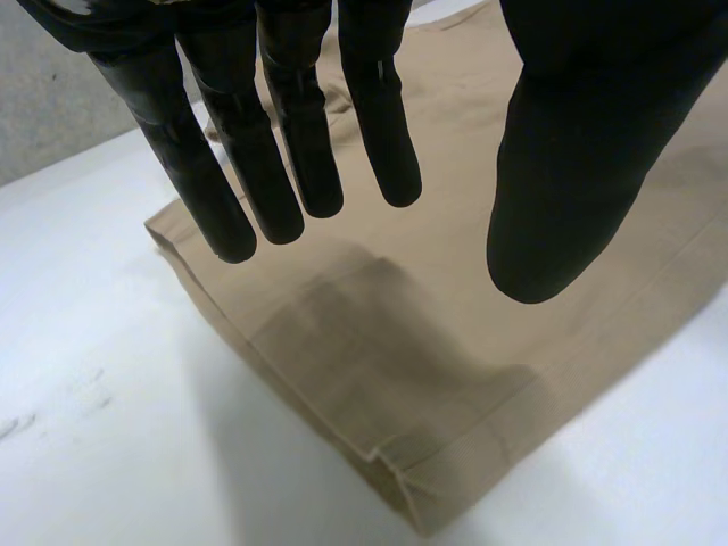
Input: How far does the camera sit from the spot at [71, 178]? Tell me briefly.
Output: The spot at [71, 178] lies at roughly 59.7 cm from the camera.
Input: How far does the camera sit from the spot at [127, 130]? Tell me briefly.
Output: The spot at [127, 130] lies at roughly 67.6 cm from the camera.
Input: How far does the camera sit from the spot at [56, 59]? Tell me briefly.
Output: The spot at [56, 59] lies at roughly 60.0 cm from the camera.
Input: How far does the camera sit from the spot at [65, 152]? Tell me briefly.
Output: The spot at [65, 152] lies at roughly 64.6 cm from the camera.
